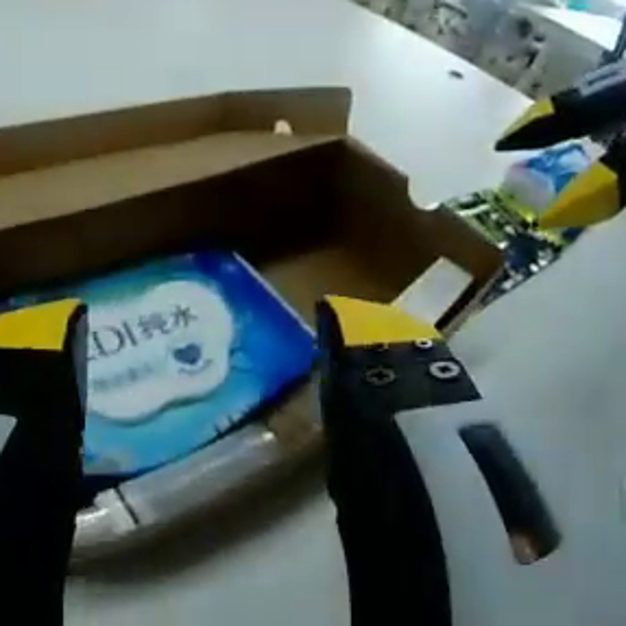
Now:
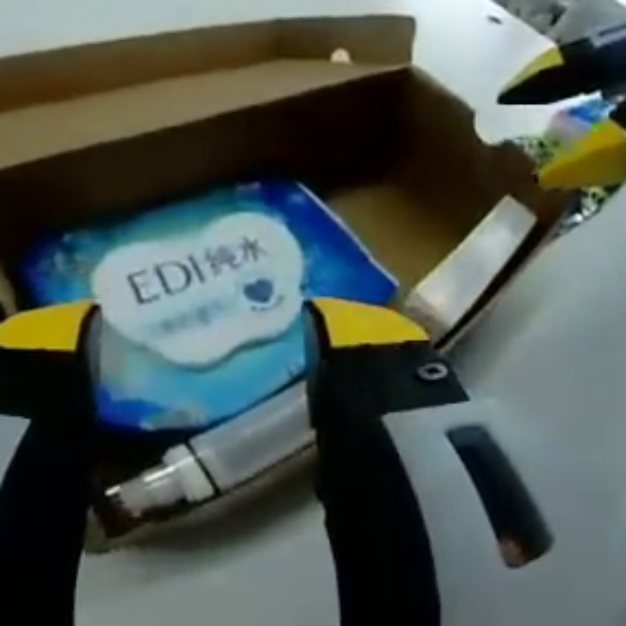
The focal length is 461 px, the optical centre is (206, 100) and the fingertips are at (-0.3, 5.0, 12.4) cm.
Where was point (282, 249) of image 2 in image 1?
[213, 315]
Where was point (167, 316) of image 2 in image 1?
[101, 375]
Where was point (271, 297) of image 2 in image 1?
[199, 360]
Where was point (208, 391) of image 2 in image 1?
[136, 443]
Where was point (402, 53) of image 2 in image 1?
[339, 124]
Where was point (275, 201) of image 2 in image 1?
[210, 270]
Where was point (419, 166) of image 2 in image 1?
[355, 232]
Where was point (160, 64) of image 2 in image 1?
[110, 138]
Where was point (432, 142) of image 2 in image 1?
[367, 209]
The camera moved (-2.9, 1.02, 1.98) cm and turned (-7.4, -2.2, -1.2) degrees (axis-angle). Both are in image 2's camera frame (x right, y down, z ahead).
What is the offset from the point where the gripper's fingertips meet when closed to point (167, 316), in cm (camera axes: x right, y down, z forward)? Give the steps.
Match in image 1: (101, 375)
Lens distortion: too large to triangulate
Estimated depth ~ 19.2 cm
Right of the camera ~ -1.8 cm
Down from the camera ~ 9.8 cm
From the fingertips = (right, down, depth) - fingertips = (-1.8, 9.8, 19.2) - (-0.3, 5.0, 12.4) = (-1.5, 4.8, 6.8) cm
If I closed now, would that point be between the fingertips? no
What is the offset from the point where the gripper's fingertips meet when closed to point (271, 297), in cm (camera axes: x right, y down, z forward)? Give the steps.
Match in image 1: (199, 360)
Lens distortion: too large to triangulate
Estimated depth ~ 20.9 cm
Right of the camera ~ 3.2 cm
Down from the camera ~ 9.6 cm
From the fingertips = (right, down, depth) - fingertips = (3.2, 9.6, 20.9) - (-0.3, 5.0, 12.4) = (3.5, 4.6, 8.5) cm
If I closed now, would that point be between the fingertips? no
